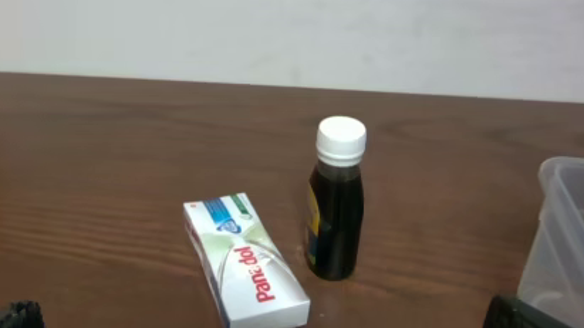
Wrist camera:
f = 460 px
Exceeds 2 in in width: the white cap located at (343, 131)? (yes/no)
No.

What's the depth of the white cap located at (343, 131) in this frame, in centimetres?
27.6

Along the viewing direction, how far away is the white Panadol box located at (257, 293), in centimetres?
27.6

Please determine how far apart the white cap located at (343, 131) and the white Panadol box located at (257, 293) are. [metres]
0.109

